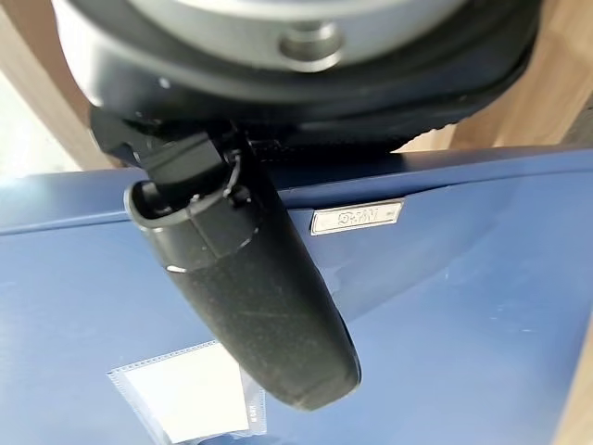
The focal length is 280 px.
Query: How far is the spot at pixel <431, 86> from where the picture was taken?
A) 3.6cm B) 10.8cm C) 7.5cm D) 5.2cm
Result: D
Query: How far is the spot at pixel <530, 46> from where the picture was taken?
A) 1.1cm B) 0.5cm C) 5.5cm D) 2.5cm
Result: C
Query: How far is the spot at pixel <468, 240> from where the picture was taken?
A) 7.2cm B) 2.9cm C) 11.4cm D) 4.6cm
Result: C
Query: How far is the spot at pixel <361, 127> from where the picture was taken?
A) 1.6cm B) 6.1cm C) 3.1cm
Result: B
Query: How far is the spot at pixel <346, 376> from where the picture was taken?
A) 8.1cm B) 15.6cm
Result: A
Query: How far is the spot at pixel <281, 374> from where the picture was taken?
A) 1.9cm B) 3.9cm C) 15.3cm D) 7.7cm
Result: D
